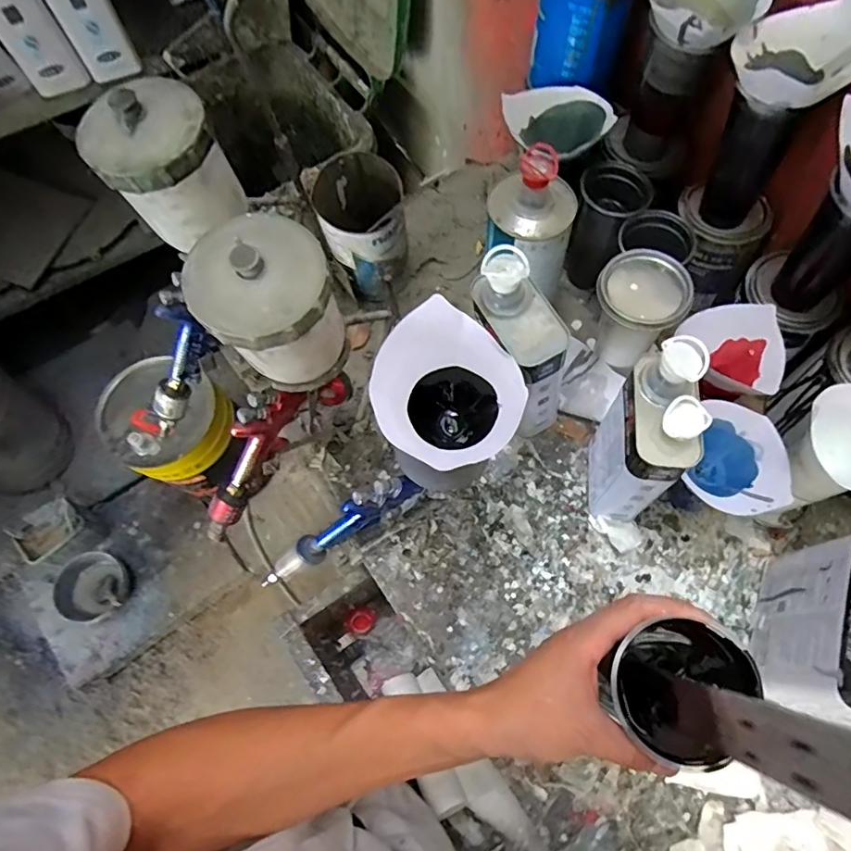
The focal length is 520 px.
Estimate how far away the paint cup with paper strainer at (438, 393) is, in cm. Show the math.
Edge pixels: (390, 332), (505, 448)
True size ~ 13.7 cm
Apparent size = sqrt((505 - 390)**2 + (448 - 332)**2) = 163 px
Depth = focal length * true size / apparent size = 520 * 13.7 / 163 = 43.7 cm
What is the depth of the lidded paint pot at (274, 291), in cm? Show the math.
Edge pixels: (275, 213), (275, 388)
True size ~ 14.3 cm
Apparent size = 388 - 213 = 175 px
Depth = focal length * true size / apparent size = 520 * 14.3 / 175 = 42.5 cm
